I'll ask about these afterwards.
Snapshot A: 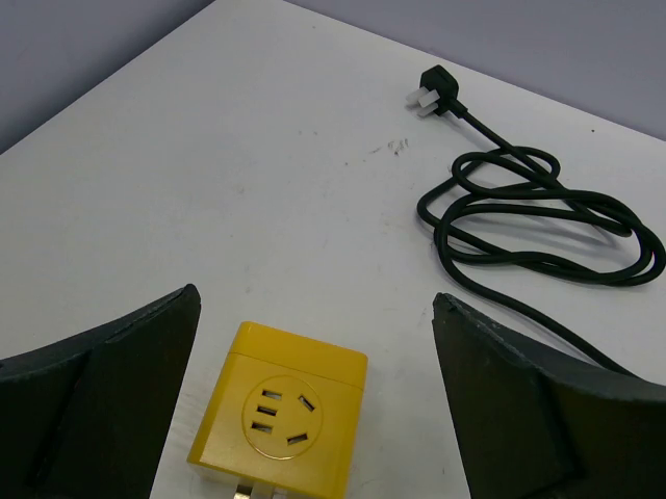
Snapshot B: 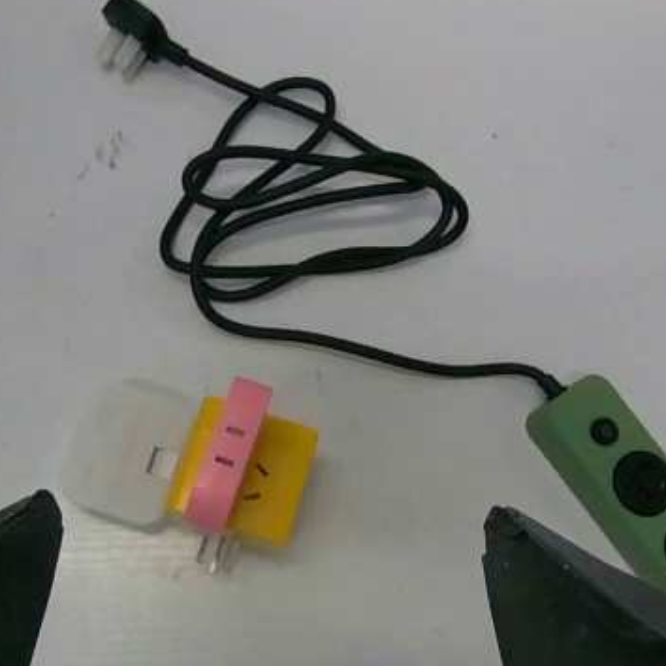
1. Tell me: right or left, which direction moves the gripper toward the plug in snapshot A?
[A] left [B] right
[B] right
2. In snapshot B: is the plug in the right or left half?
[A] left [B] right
[A] left
